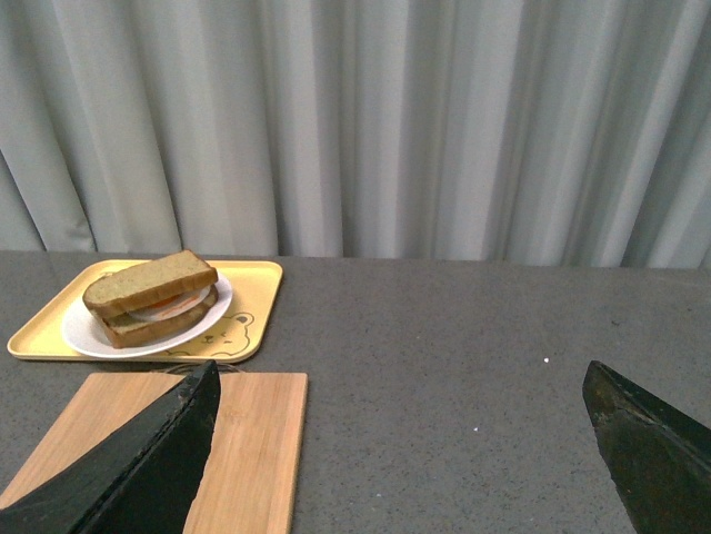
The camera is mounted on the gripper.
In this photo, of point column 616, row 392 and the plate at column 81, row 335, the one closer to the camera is point column 616, row 392.
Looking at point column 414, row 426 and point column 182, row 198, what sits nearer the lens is point column 414, row 426.
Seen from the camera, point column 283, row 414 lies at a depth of 17.0 inches.
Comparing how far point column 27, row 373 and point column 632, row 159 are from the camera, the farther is point column 632, row 159.
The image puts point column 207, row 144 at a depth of 25.5 inches.
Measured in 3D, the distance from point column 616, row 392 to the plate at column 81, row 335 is 22.9 inches.
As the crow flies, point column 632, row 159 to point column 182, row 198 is 27.3 inches.
